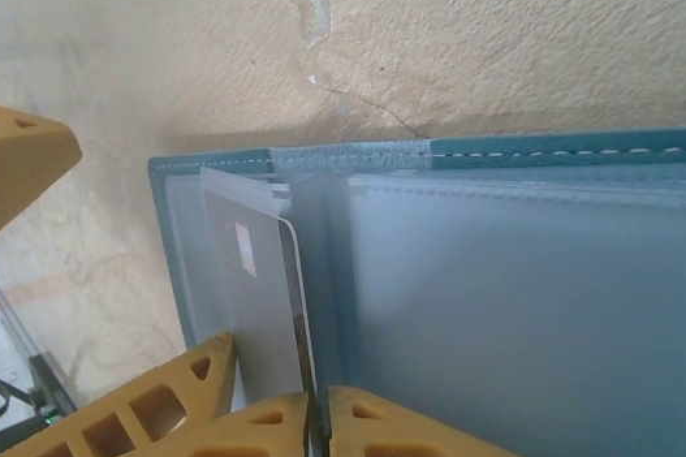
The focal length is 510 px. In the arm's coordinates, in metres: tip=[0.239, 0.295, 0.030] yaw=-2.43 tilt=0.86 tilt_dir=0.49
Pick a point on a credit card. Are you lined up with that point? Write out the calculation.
Credit card: at (271, 309)
Spot straight below the gripper: (376, 380)
Gap right in the image ≈ -0.024 m
Gap up in the image ≈ 0.009 m
Image right, in the arm's axes = (cos(yaw), sin(yaw)) = (cos(-2.43), sin(-2.43)) = (-0.757, -0.653)
Image up, in the arm's axes = (-sin(yaw), cos(yaw)) = (0.653, -0.757)
Move = gap right × image right + gap up × image up = -0.024 × (-0.757, -0.653) + 0.009 × (0.653, -0.757) = (0.024, 0.009) m
Goal = tip + move = (0.239, 0.295) + (0.024, 0.009) = (0.263, 0.304) m
Length of the move = √(0.024² + 0.009²) = 0.026 m
Lined up (within 0.02 m)? 0.026 ≥ 0.02, so no
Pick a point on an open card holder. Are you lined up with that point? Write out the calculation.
Open card holder: at (529, 309)
Spot straight below the gripper: (376, 380)
Gap right in the image ≈ 0.029 m
Gap up in the image ≈ 0.026 m
Image right, in the arm's axes = (cos(yaw), sin(yaw)) = (cos(-2.43), sin(-2.43)) = (-0.757, -0.653)
Image up, in the arm's axes = (-sin(yaw), cos(yaw)) = (0.653, -0.757)
Move = gap right × image right + gap up × image up = 0.029 × (-0.757, -0.653) + 0.026 × (0.653, -0.757) = (-0.005, -0.039) m
Goal = tip + move = (0.239, 0.295) + (-0.005, -0.039) = (0.234, 0.256) m
Length of the move = √((-0.005)² + (-0.039)²) = 0.039 m
Lined up (within 0.02 m)? 0.039 ≥ 0.02, so no
